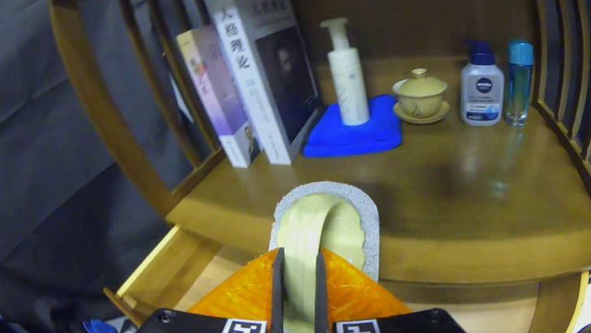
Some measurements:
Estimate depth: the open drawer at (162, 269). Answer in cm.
Approximately 31.9 centimeters.
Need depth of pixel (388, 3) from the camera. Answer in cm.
I'd estimate 32.3 centimeters.
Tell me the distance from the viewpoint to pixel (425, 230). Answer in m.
Depth: 0.219 meters.
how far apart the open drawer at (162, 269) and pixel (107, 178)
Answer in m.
0.589 meters
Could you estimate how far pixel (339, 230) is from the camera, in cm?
About 15.3 centimeters.
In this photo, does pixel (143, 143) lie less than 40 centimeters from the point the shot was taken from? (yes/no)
no
